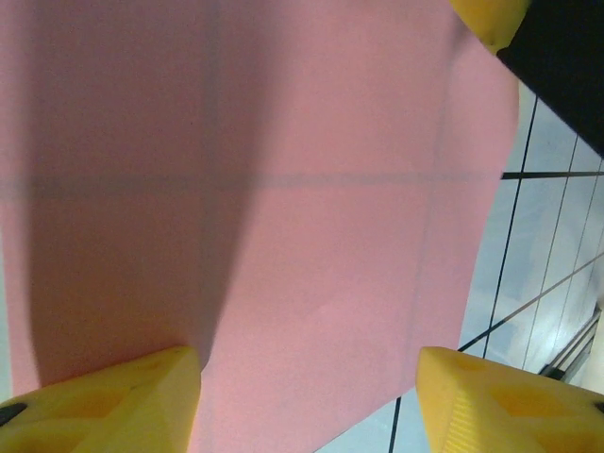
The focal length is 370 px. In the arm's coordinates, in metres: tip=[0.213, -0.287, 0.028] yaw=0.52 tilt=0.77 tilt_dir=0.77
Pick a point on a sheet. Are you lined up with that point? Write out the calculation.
Sheet: pixel (283, 189)
Spot straight below the gripper: (258, 333)
Gap right in the image ≈ 0.009 m
Gap up in the image ≈ 0.041 m
Image right, in the arm's axes = (cos(yaw), sin(yaw)) = (cos(0.52), sin(0.52)) = (0.868, 0.497)
Image up, in the arm's axes = (-sin(yaw), cos(yaw)) = (-0.497, 0.868)
Move = gap right × image right + gap up × image up = 0.009 × (0.868, 0.497) + 0.041 × (-0.497, 0.868) = (-0.013, 0.040) m
Goal = tip + move = (0.213, -0.287) + (-0.013, 0.040) = (0.200, -0.247) m
Length of the move = √((-0.013)² + 0.040²) = 0.042 m
Lined up (within 0.02 m)? 0.042 ≥ 0.02, so no
